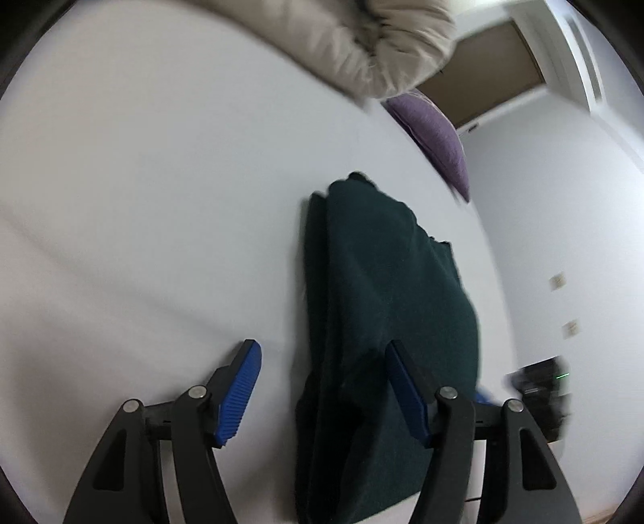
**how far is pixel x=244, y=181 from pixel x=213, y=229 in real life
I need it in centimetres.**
4 centimetres

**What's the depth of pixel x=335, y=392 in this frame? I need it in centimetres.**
11 centimetres

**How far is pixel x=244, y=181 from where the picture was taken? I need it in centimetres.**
14 centimetres

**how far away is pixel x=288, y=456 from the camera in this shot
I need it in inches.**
4 inches

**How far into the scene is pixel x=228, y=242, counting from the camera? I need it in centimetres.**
12 centimetres

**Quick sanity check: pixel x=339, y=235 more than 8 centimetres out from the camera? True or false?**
true

